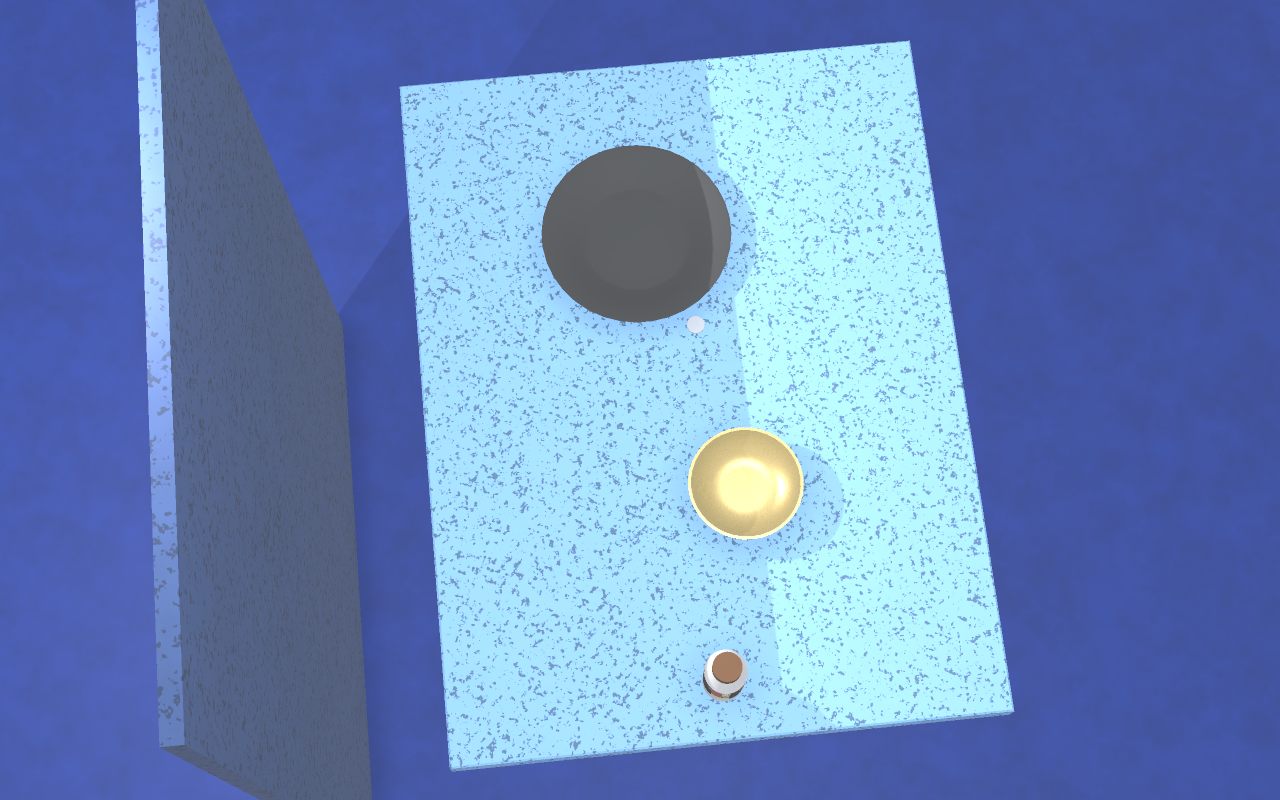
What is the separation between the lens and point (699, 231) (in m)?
2.166

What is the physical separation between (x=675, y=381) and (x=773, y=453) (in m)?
0.134

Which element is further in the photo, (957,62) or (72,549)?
(957,62)

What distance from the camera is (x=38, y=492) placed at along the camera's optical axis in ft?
9.581

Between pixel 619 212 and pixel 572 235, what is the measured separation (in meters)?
0.059

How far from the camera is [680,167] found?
2175 millimetres

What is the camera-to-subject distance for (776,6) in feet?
10.358

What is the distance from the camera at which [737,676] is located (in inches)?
76.59

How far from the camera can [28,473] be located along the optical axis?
2.929m

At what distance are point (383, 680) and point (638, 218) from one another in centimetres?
97.4

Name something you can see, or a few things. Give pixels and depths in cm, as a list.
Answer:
- coin [695, 324]: 214.1 cm
- bowl [745, 483]: 208.9 cm

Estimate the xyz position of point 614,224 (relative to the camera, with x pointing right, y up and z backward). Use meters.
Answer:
(-0.028, 0.193, -2.172)

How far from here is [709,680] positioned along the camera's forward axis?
196.7 centimetres

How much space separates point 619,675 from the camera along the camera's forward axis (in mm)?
2033

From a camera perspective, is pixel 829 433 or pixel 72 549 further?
pixel 72 549

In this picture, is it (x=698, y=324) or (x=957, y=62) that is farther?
(x=957, y=62)

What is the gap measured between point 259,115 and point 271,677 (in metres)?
1.312

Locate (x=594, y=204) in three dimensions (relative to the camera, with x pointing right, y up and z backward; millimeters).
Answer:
(-50, 216, -2178)
